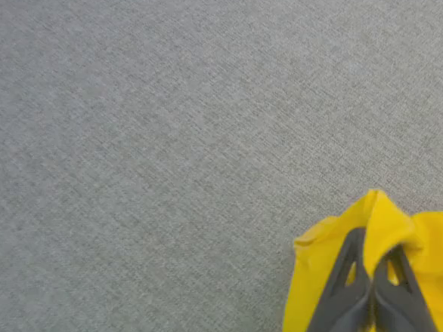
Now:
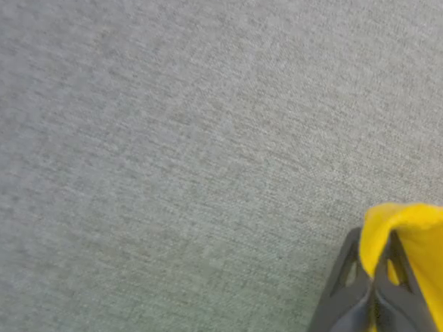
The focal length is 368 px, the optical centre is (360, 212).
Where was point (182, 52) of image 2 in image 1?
out of view
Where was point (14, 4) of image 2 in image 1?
[376, 106]
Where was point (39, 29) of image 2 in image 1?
[389, 124]
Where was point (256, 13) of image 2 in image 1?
out of view
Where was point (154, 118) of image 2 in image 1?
out of view
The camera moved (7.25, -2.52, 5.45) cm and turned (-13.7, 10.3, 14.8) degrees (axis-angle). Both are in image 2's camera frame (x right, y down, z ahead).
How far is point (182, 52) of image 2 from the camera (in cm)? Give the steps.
Match in image 1: out of view, so can't triangulate
Depth ≈ 13.1 cm
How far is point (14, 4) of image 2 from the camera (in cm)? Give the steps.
Match in image 1: (376, 106)
Lens distortion: too large to triangulate
Depth ≈ 11.8 cm
